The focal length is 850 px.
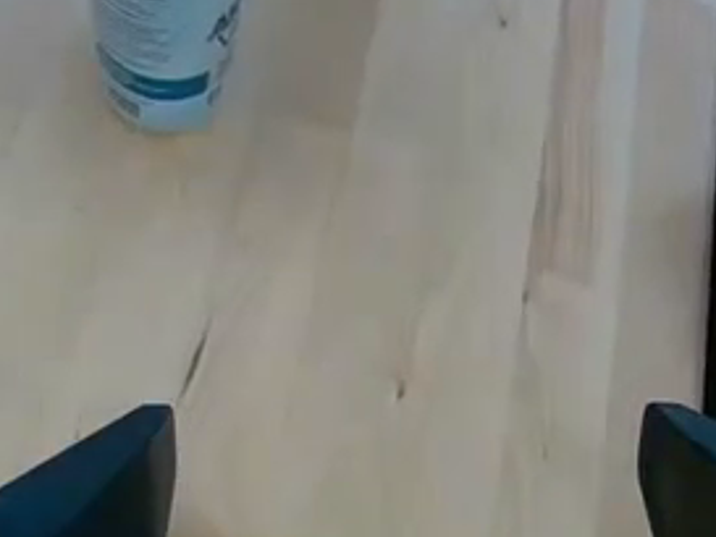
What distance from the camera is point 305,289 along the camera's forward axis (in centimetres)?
37.1

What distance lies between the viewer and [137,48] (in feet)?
1.002

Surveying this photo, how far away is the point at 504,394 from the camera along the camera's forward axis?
38.0 centimetres

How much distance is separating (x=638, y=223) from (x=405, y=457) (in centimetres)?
16.8

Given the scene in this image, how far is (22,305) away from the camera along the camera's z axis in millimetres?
339

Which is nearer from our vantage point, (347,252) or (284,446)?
(284,446)

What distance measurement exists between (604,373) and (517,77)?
15.2 centimetres

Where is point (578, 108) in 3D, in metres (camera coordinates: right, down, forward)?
(0.110, -0.080, 0.435)

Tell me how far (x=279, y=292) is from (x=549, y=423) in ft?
0.439

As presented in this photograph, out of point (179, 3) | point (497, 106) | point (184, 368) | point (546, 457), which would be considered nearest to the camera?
point (179, 3)

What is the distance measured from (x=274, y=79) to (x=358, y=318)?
0.391 ft

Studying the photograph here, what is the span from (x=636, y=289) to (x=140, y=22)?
259 millimetres

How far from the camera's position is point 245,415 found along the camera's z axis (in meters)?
0.349

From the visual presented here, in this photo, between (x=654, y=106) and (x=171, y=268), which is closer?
(x=171, y=268)

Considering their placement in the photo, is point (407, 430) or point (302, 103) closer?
point (407, 430)

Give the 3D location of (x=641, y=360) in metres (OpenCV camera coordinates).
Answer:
(0.132, 0.043, 0.403)

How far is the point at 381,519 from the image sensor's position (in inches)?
13.79

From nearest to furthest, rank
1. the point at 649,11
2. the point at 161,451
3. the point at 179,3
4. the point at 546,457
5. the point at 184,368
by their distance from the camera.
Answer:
the point at 161,451, the point at 179,3, the point at 184,368, the point at 546,457, the point at 649,11

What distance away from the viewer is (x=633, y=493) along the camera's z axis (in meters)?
0.382

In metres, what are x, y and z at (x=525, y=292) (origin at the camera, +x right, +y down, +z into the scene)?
(0.077, 0.011, 0.397)

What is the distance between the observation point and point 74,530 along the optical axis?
2.85 inches

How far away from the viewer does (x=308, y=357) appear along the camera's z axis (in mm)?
363

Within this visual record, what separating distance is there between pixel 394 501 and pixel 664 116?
0.804ft
